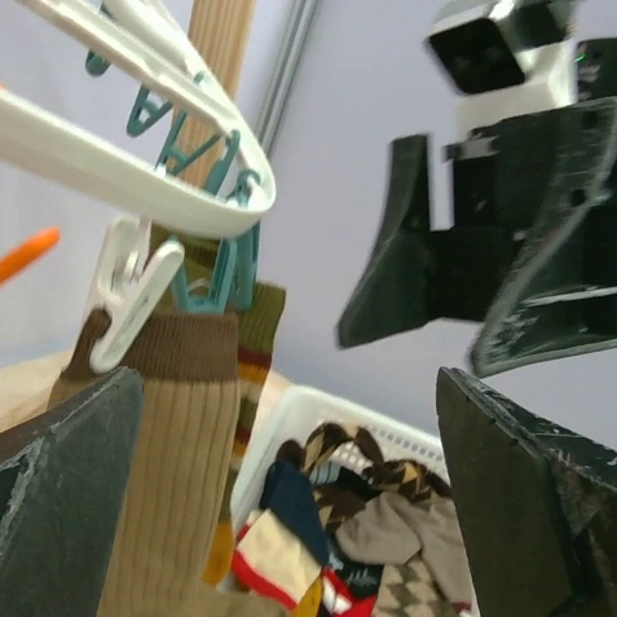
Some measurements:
The forward offset of the white clip at x=131, y=281 from the gripper's fingertips along the gripper's axis is 5.3 centimetres.
To reach the white clip at x=131, y=281, the hand has to go left.
